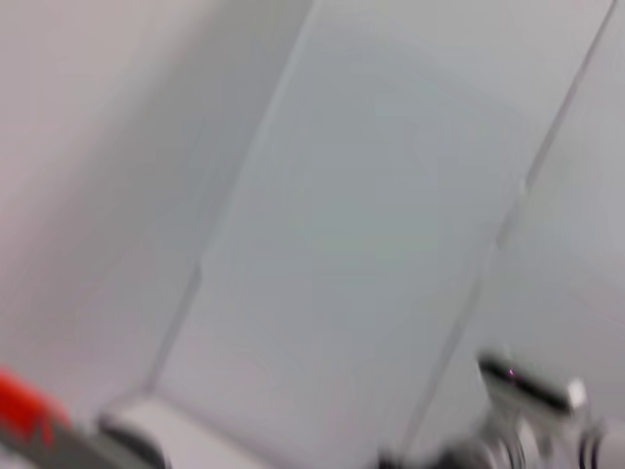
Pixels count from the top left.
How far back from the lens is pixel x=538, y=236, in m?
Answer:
0.884
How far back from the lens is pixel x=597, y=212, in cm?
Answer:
87.4
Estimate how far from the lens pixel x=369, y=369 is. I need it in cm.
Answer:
91.1
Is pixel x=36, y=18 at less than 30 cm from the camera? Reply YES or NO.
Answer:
NO.
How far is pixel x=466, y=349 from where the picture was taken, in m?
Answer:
0.892
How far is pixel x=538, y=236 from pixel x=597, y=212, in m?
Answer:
0.088
